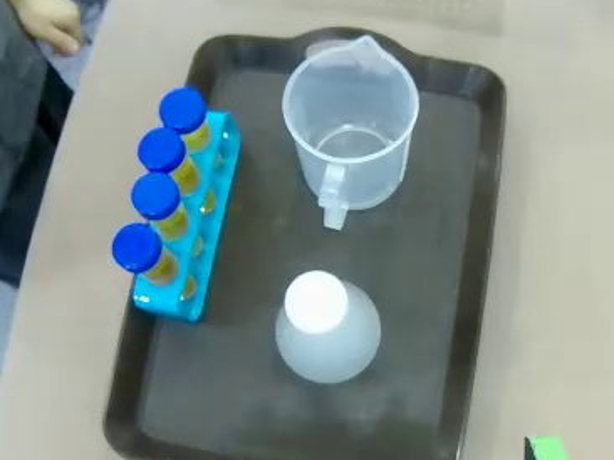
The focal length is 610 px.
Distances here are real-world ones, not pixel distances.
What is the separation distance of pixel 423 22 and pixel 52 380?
1.613ft

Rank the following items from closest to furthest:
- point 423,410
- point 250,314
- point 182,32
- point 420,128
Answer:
point 423,410 → point 250,314 → point 420,128 → point 182,32

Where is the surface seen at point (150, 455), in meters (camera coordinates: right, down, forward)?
(-0.128, 0.181, 0.459)

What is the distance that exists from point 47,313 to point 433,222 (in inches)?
14.11

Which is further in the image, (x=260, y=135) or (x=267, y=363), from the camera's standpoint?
(x=260, y=135)

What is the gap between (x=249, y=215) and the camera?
53.0 cm

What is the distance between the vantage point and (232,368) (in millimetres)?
492

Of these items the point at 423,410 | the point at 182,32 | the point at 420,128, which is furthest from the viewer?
the point at 182,32

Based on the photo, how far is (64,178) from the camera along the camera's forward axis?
0.57 m

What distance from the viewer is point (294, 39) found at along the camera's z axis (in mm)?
551

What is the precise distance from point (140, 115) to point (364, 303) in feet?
0.97

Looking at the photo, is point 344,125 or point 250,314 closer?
point 250,314

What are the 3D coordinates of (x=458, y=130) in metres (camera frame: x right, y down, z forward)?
(0.137, -0.092, 0.539)

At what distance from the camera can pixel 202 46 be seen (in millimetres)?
554

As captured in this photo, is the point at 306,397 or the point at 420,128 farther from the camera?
the point at 420,128

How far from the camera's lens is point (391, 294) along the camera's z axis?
1.634 feet

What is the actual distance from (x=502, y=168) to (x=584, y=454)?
25.9cm

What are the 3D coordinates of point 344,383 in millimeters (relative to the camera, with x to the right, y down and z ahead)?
(31, 123, 480)

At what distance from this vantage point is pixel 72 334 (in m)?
0.52

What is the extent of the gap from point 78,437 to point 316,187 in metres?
0.30

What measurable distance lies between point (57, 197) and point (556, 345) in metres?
0.48

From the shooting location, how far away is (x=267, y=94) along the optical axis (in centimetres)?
56.6

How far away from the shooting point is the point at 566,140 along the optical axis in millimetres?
531
